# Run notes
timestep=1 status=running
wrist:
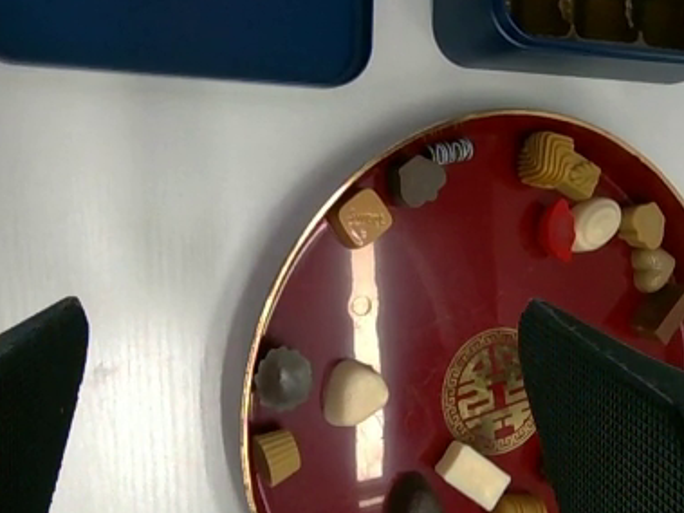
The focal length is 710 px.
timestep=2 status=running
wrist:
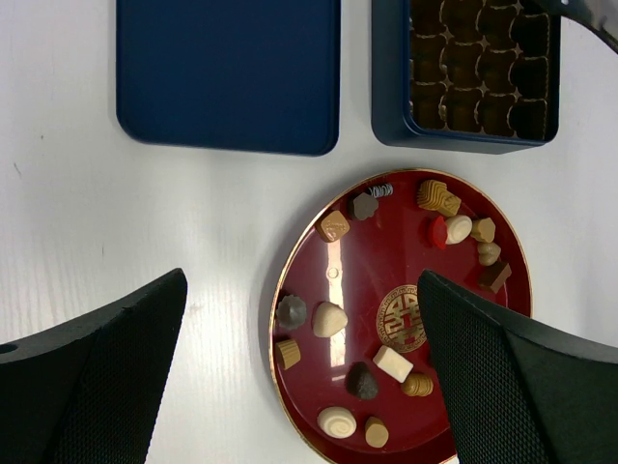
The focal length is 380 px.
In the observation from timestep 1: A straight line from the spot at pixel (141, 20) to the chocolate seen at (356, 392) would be 20.1 centimetres long.
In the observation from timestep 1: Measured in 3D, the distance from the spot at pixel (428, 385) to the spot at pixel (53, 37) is 24.9 centimetres.
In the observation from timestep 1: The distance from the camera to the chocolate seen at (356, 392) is 34.6 centimetres.
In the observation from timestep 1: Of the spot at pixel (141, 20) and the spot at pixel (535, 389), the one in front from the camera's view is the spot at pixel (535, 389).
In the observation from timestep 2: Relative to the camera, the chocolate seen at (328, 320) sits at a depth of 34.4 centimetres.
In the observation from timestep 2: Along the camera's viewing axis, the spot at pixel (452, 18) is 34.9 centimetres out.
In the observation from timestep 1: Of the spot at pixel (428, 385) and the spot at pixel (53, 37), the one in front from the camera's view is the spot at pixel (53, 37).
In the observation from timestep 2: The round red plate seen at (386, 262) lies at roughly 37.9 centimetres from the camera.
